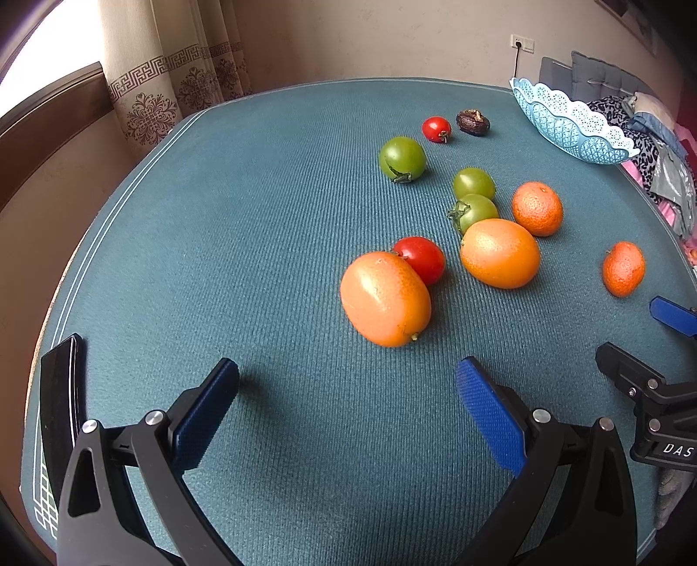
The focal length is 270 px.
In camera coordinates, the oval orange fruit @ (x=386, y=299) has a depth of 10.1 cm.
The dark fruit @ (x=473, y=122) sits 22.8 cm from the camera.
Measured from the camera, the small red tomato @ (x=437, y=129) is 21.5 cm away.
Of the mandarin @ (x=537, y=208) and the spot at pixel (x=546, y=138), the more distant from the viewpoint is the spot at pixel (x=546, y=138).
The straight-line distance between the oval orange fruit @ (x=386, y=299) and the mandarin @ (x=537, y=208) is 12.6 cm.
